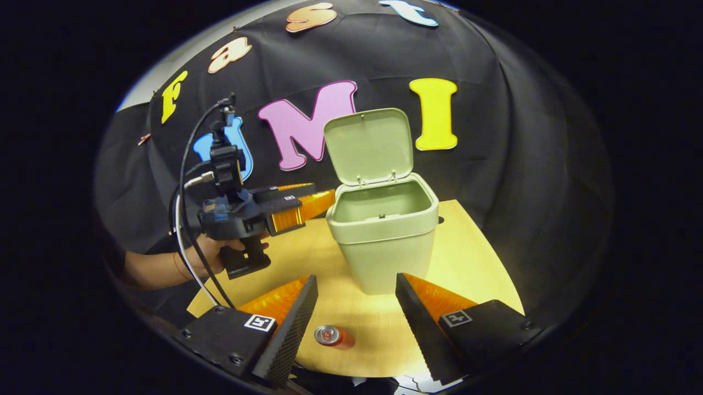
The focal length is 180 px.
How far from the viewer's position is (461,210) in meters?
0.60

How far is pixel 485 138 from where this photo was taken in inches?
17.85

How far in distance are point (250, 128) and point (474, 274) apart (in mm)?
872

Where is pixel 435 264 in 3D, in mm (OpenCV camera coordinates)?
(234, 196, 428)

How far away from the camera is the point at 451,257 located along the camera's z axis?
43.0cm

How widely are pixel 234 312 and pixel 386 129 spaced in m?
0.39

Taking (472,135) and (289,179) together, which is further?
(289,179)

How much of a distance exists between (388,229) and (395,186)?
0.586 feet

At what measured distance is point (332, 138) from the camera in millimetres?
359

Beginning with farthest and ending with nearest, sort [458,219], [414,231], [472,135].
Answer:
[458,219]
[472,135]
[414,231]

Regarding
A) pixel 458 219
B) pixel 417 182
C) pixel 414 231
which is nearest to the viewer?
pixel 414 231

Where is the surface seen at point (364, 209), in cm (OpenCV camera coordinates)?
(3.4, 1.9, 46.8)

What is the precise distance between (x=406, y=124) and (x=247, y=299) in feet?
2.29

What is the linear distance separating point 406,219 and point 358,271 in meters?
0.17

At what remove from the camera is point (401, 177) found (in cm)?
40.0

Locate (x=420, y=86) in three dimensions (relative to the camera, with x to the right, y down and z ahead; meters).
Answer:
(0.202, -0.387, 0.383)

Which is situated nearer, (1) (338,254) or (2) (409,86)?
(2) (409,86)

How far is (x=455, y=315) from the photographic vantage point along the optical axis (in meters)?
0.06

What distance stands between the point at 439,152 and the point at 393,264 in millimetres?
442

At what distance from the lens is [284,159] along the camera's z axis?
581 millimetres

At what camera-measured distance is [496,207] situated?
1.775 feet

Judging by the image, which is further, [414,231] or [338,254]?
[338,254]

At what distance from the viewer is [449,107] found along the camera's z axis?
41.2 centimetres
